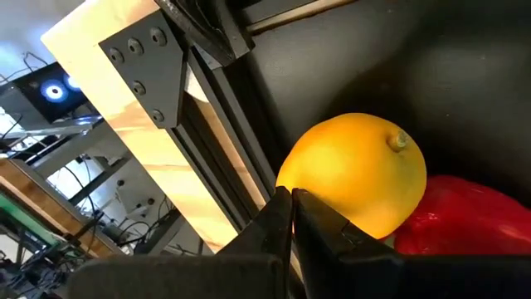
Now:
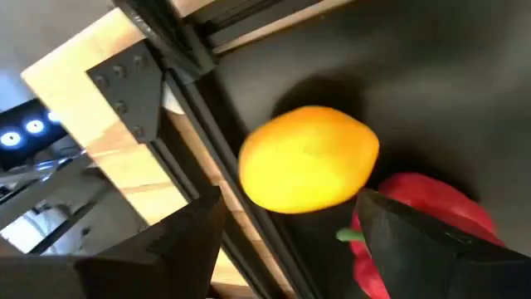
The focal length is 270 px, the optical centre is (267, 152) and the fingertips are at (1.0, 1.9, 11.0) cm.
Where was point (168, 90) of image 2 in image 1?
[191, 73]
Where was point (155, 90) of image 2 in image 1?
[176, 71]
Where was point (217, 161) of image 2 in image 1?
[242, 154]
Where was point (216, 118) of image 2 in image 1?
[245, 111]
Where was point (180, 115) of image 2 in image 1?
[204, 102]
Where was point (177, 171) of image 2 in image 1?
[197, 159]
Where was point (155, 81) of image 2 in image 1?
[176, 61]
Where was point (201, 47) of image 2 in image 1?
[232, 25]
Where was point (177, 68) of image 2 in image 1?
[201, 49]
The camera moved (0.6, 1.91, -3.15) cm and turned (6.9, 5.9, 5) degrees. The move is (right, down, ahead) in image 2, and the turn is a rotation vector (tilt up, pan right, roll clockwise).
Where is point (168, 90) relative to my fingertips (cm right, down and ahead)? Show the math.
In image 1: (191, 73)
Lens distortion: small
With the camera's turn undone = (191, 73) rotated by (-6.9, -5.9, -5) degrees = (157, 113)
Parallax in y = 113 - 90 = 23 px
Pixels from centre = 113 - 152 = -39 px
Depth = (focal length * move down - pixels from centre * move ahead) / parallax = (270 * 1.91 - (-39) * (-3.15)) / 23 = (515.7 - 122.85) / 23 = 392.85 / 23 = 17.1 cm
Right of the camera = (x - centre x) * depth / focal length = (168 - 267) * 17.1 / 270 = -6.3 cm
Down from the camera = (y - centre y) * depth / focal length = (90 - 152) * 17.1 / 270 = -3.9 cm
From the fingertips = (right, down, depth) - fingertips = (-6.3, -3.9, 17.1) - (1.0, 1.9, 11.0) = (-7.3, -5.8, 6.1) cm
Is that point where the fingertips would close? no
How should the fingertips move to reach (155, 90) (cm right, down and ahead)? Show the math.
In image 1: (176, 71)
Lens distortion: small
With the camera's turn undone = (176, 71) rotated by (-6.9, -5.9, -5) degrees = (141, 112)
Parallax in y = 112 - 90 = 22 px
Pixels from centre = 112 - 152 = -40 px
Depth = (focal length * move down - pixels from centre * move ahead) / parallax = (270 * 1.91 - (-40) * (-3.15)) / 22 = (515.7 - 126) / 22 = 389.7 / 22 = 17.7 cm
Right of the camera = (x - centre x) * depth / focal length = (155 - 267) * 17.7 / 270 = -7.3 cm
Down from the camera = (y - centre y) * depth / focal length = (90 - 152) * 17.7 / 270 = -4.1 cm
From the fingertips = (right, down, depth) - fingertips = (-7.3, -4.1, 17.7) - (1.0, 1.9, 11.0) = (-8.3, -6.0, 6.7) cm
Is that point where the fingertips would close? no
